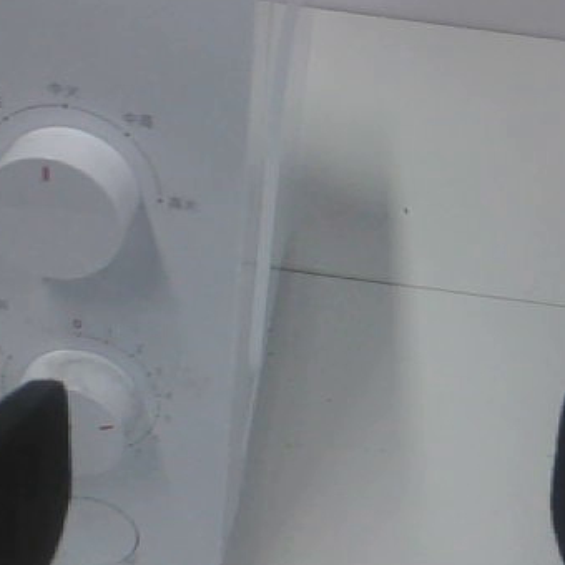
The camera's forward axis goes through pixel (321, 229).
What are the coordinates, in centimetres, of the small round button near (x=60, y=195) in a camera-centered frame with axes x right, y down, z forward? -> -6.4, -0.8, 20.5
